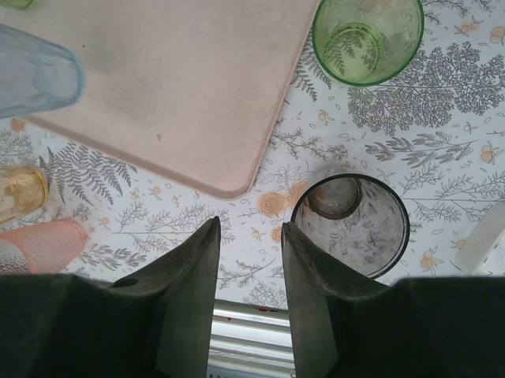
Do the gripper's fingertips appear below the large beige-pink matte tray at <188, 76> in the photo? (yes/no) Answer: Yes
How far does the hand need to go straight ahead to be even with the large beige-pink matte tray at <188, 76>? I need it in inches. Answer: 9.6 in
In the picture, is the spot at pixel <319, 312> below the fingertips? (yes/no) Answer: Yes
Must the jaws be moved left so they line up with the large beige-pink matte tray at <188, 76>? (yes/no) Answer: Yes
